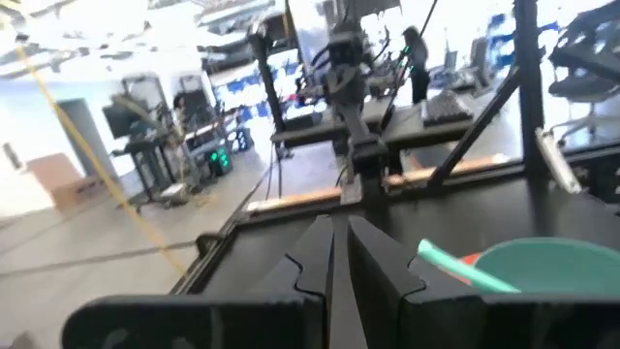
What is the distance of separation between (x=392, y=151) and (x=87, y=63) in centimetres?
516.7

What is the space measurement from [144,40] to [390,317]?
5.57 meters

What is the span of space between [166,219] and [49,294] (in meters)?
1.30

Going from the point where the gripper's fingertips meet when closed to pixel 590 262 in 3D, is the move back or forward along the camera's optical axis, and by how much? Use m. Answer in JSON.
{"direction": "forward", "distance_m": 0.209}

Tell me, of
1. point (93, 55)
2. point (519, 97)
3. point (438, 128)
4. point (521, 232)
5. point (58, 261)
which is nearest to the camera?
point (521, 232)

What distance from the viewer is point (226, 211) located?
343.4cm

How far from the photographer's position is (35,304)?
253.5 cm

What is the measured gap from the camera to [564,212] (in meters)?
0.52

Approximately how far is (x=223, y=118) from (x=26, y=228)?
357.6cm

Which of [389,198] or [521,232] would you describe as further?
[389,198]

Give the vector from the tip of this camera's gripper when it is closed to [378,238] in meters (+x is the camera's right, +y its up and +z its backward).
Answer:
(0.008, 0.002, 0.024)

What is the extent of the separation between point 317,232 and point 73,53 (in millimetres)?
5757

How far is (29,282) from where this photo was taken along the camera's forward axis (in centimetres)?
300.3

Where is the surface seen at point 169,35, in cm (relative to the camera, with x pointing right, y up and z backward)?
(-216.1, 213.3, -468.8)

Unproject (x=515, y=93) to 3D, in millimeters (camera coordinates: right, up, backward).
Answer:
(421, 173, -644)

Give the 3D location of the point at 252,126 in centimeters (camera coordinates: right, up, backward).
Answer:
(-100.1, 84.1, -522.7)

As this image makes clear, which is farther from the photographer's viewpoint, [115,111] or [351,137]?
[115,111]

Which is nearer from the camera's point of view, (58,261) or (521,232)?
(521,232)

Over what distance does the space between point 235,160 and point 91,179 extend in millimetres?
2384

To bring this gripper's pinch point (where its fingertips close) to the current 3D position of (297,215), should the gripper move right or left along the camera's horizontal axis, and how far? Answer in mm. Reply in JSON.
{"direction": "left", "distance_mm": 46}

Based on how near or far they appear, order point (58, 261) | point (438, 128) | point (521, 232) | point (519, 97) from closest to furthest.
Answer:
1. point (521, 232)
2. point (519, 97)
3. point (438, 128)
4. point (58, 261)

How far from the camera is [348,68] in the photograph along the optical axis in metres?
0.53

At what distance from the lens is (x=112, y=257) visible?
3.06 m

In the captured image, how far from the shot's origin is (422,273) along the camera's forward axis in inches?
2.57

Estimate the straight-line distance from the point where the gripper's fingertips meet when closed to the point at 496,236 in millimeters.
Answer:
498

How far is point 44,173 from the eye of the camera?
4728 millimetres

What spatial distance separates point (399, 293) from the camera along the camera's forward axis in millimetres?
60
